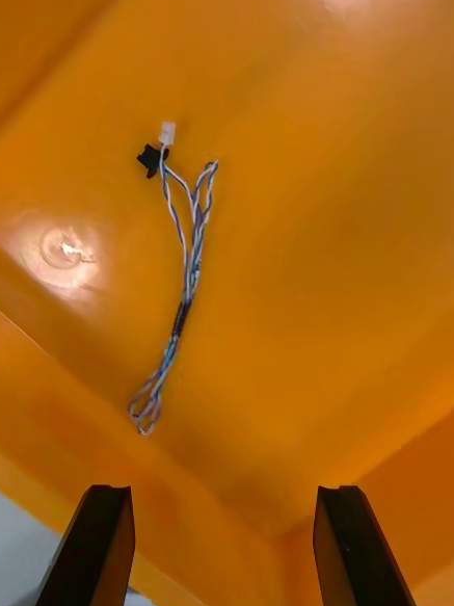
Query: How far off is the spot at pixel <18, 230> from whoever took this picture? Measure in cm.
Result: 19.4 centimetres from the camera.
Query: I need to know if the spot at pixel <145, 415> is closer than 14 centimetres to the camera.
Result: No.
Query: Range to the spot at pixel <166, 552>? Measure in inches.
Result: I'd estimate 7.3 inches.
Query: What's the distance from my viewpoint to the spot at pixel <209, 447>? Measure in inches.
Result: The depth is 9.2 inches.
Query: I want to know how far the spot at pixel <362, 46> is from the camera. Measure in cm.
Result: Roughly 17.6 centimetres.
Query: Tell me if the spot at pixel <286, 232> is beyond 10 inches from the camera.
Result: No.
